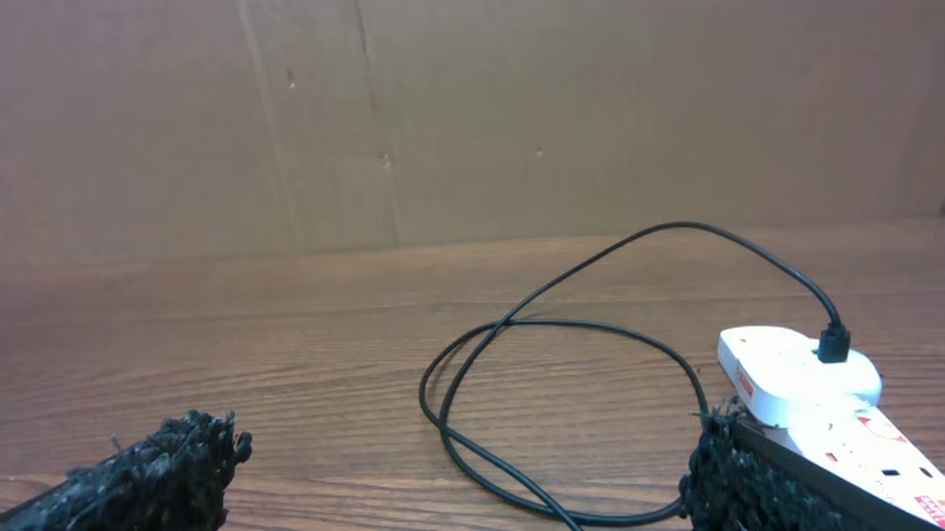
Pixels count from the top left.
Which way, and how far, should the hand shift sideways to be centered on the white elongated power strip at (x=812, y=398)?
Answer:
Right by 0.194 m.
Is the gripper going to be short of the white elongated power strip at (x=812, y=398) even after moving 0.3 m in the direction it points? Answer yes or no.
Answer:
No.
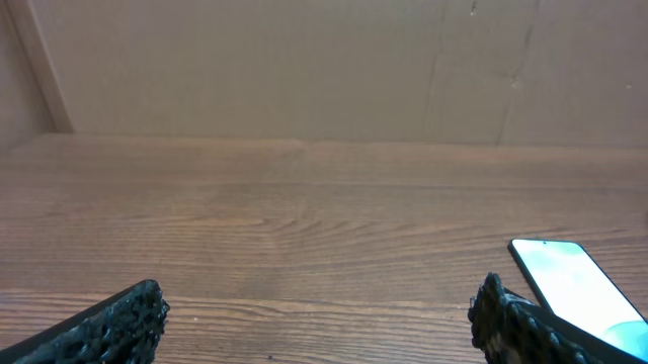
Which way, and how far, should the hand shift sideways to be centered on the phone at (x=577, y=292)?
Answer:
Right by 0.234 m.
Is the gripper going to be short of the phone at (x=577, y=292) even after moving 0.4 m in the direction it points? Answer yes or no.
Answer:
No.
